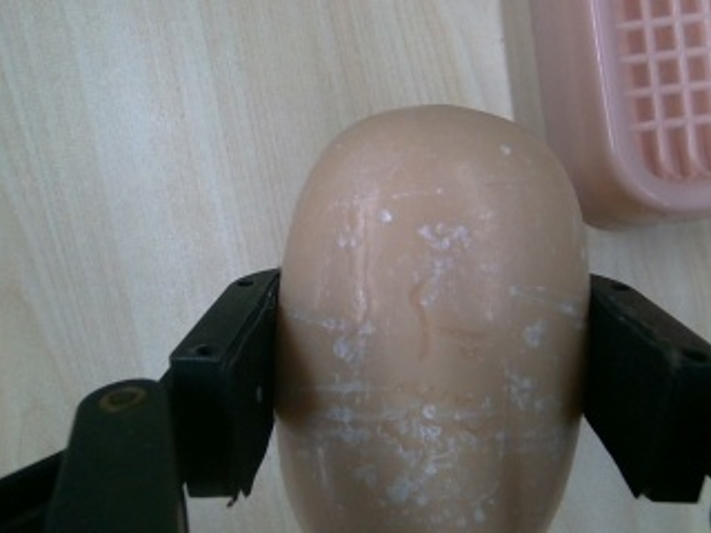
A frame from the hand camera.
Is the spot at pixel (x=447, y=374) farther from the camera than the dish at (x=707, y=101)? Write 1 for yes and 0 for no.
0
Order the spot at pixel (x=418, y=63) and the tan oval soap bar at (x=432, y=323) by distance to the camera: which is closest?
Going with the tan oval soap bar at (x=432, y=323).
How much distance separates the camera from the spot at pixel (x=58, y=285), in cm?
Estimated at 15.7 cm.
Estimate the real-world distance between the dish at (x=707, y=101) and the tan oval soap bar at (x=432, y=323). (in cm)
Around 12.8 cm, point to point.
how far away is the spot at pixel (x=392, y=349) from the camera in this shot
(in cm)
Roughly 6.8 cm.
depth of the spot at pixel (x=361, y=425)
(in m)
About 0.070 m.
